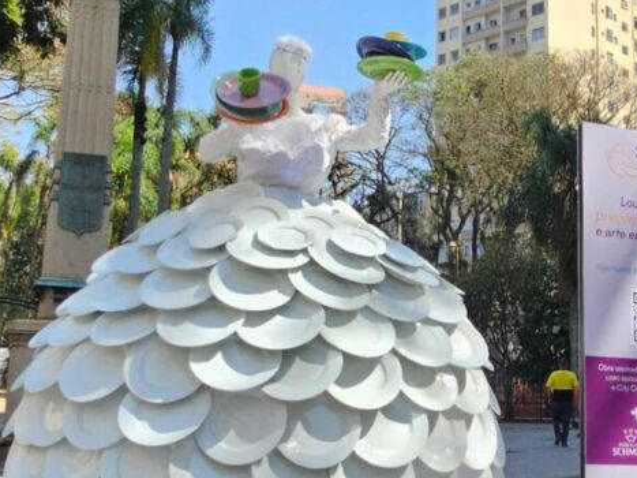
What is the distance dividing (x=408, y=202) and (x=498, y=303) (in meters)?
4.48

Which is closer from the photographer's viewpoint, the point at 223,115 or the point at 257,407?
the point at 257,407

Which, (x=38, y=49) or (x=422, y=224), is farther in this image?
(x=422, y=224)

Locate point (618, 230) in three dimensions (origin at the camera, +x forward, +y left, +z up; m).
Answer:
(4.40, -1.34, 0.04)

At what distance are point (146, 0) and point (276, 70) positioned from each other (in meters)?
19.6

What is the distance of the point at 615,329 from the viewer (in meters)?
4.30

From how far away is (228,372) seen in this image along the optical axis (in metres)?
3.49

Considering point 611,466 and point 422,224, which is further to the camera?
point 422,224

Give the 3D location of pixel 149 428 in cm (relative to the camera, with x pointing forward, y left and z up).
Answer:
(338, 61, -67)

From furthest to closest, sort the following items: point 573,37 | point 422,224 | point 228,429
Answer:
point 573,37, point 422,224, point 228,429

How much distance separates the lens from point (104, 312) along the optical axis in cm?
375

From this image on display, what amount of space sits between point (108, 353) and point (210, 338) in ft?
1.44

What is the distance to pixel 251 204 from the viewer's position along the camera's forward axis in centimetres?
417

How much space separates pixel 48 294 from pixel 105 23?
12.6 feet

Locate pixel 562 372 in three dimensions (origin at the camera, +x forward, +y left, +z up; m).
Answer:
(20.05, -4.96, -2.71)

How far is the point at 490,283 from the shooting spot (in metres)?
30.2

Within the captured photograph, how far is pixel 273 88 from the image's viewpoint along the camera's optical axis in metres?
4.42

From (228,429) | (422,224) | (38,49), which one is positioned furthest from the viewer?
(422,224)

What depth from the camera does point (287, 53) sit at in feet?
15.6

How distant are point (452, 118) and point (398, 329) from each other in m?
29.5

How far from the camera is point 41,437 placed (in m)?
3.59

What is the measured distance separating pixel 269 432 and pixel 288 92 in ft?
5.75

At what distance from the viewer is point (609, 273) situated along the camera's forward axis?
4.32 meters
